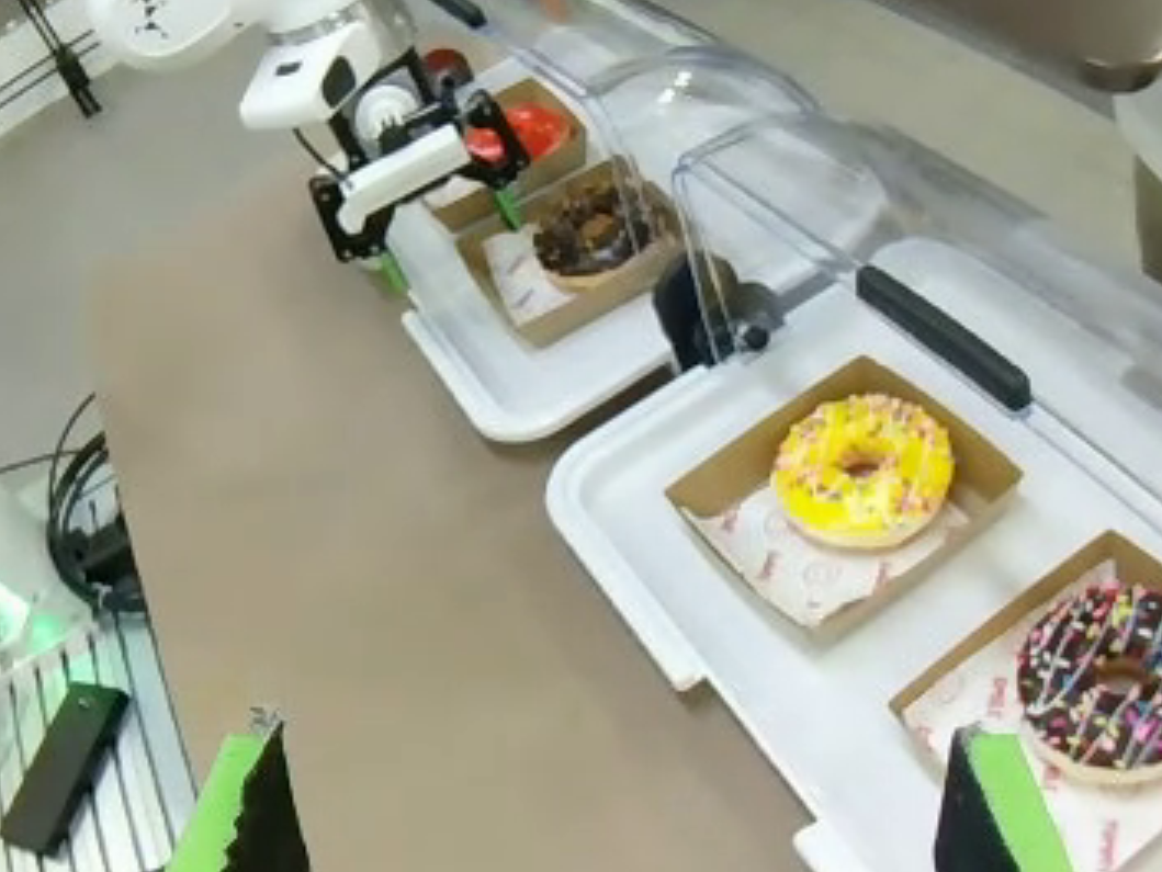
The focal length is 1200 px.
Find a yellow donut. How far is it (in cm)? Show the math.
Pixel: (864, 468)
Opposite edges: (775, 472), (952, 472)
Apparent span = 952 - 775 = 177 px
Real span ≈ 9.3 cm
Depth = focal length · real span / apparent span = 1200 · 9.3 / 177 = 63.1 cm
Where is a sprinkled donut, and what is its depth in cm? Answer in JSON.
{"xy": [1120, 666], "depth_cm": 47.3}
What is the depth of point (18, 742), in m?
0.922
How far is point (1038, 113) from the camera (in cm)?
219.4
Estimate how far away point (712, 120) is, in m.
0.613
